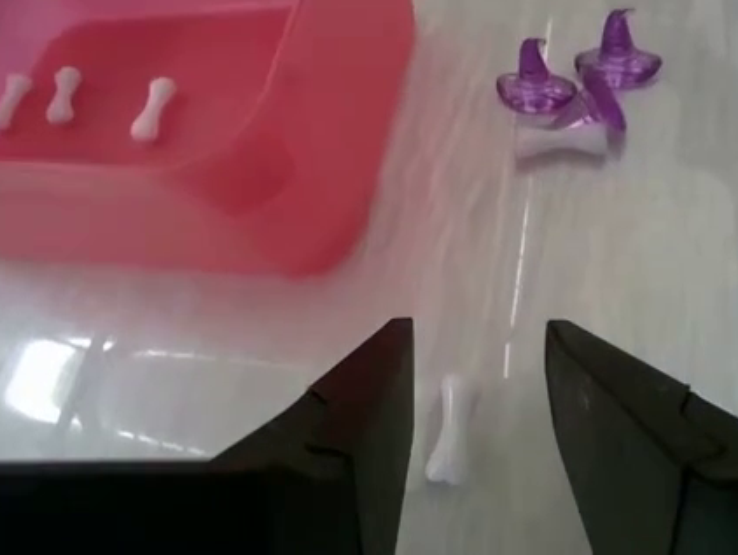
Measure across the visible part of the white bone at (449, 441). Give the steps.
True size ≈ 2.4 cm
Edges: (445, 482), (457, 376)
Size in pixels = √((457 - 445)² + (482 - 376)²) = 107 px
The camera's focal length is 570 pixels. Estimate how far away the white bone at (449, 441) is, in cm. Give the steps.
Depth = focal length × true size / size in pixels = 570 × 2.4 / 107 = 12.8 cm
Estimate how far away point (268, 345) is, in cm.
15.5
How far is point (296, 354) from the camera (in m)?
0.15
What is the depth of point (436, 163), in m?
0.17
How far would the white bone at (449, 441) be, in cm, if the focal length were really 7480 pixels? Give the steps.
Depth = focal length × true size / size in pixels = 7480 × 2.4 / 107 = 167.8 cm
